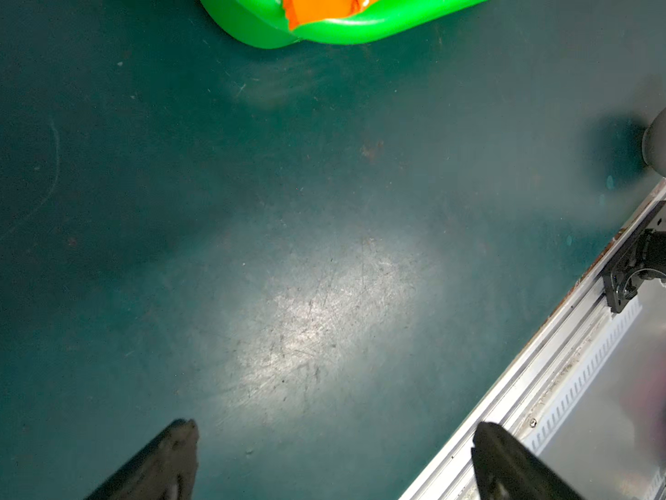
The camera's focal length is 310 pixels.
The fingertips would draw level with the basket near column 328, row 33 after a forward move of seven centimetres.
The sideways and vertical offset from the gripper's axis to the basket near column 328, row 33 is zero centimetres to the left and eleven centimetres up.
